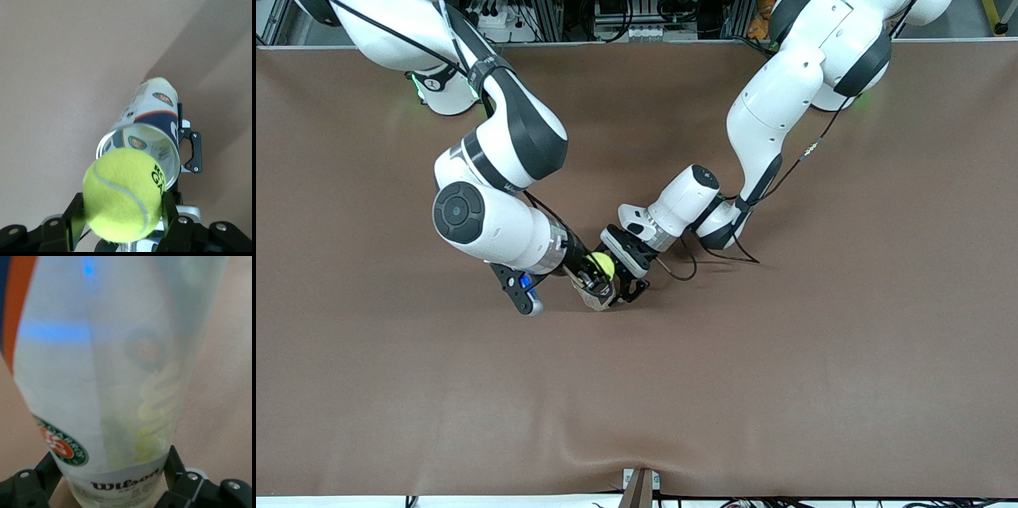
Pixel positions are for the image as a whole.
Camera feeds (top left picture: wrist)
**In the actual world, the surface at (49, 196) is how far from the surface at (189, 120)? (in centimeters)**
37.6 centimeters.

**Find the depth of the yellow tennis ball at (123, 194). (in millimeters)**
124 millimeters.

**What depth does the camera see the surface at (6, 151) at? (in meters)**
0.458 meters.

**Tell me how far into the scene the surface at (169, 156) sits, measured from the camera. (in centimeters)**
18.8 centimeters.

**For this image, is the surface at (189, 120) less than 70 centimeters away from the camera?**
Yes.

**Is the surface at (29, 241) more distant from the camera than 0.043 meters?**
Yes.

